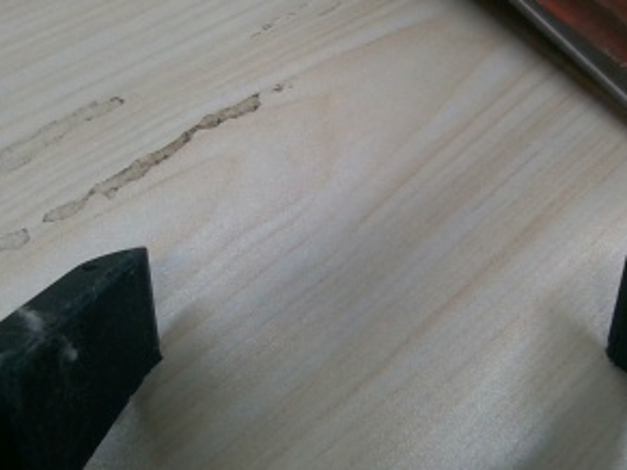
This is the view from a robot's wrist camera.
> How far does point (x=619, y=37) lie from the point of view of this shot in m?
0.10 metres.
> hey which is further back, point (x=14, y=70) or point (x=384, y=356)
Point (x=14, y=70).
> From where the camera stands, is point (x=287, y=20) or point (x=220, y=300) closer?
Point (x=220, y=300).
